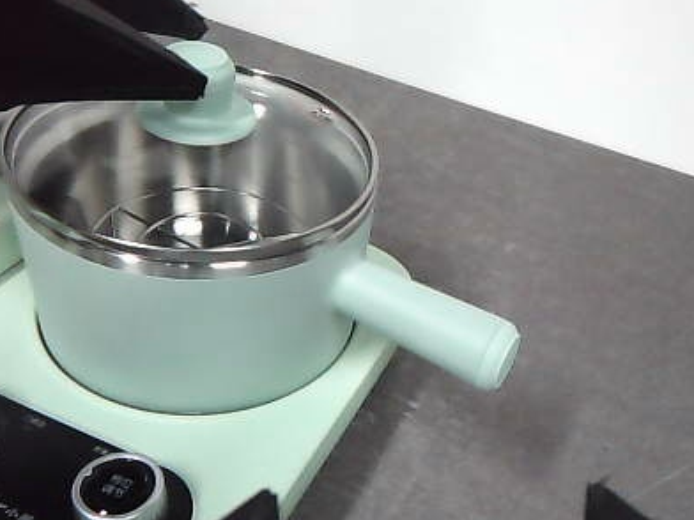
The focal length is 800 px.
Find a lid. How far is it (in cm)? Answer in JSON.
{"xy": [135, 200], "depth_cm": 39.9}
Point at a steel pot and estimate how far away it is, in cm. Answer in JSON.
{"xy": [206, 280], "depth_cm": 30.5}
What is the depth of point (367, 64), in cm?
76.9
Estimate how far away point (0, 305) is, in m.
0.382
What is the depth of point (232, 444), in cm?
34.5
